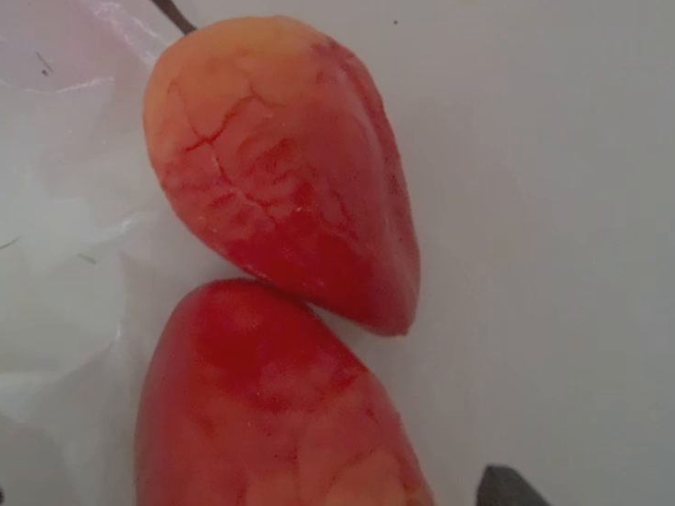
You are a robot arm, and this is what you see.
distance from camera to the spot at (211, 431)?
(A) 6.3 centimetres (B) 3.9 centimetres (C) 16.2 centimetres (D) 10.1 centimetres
D
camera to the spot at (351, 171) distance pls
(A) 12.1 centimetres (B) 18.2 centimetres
A
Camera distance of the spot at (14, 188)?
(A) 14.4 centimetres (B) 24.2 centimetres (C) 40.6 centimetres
A
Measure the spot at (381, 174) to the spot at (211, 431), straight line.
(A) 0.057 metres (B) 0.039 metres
A
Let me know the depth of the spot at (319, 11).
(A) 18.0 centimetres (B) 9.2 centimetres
A
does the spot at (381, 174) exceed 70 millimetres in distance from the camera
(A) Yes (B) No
A
